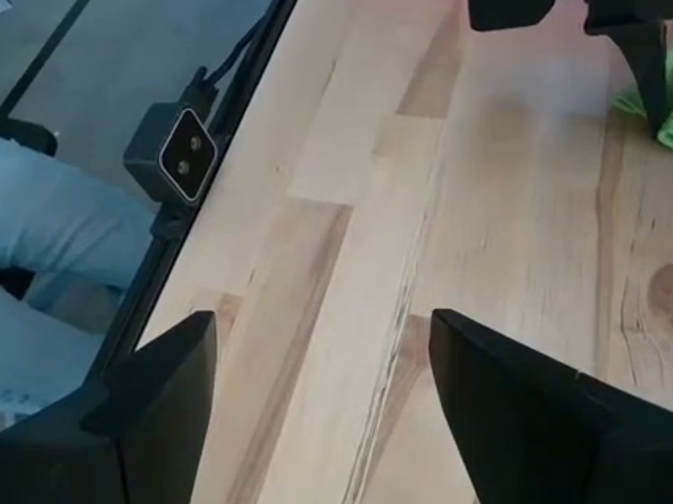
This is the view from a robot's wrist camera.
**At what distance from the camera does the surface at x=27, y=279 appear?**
58.4 cm or so.

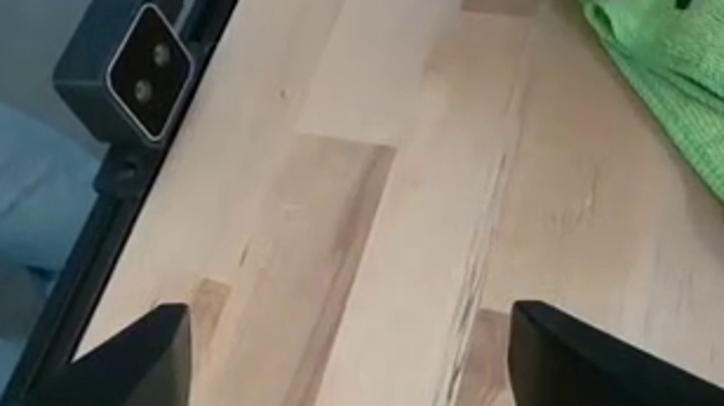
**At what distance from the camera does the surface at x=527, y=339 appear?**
10.1 cm or so.

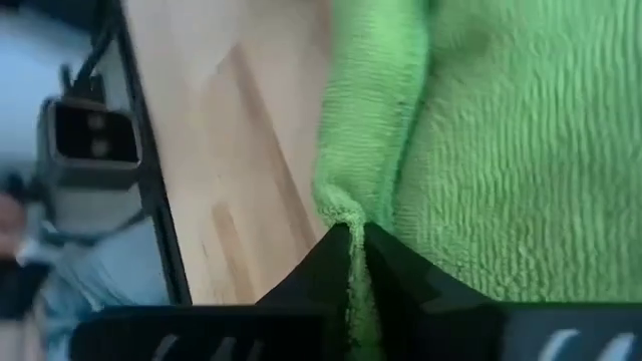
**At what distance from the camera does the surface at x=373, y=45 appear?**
10.6 cm or so.

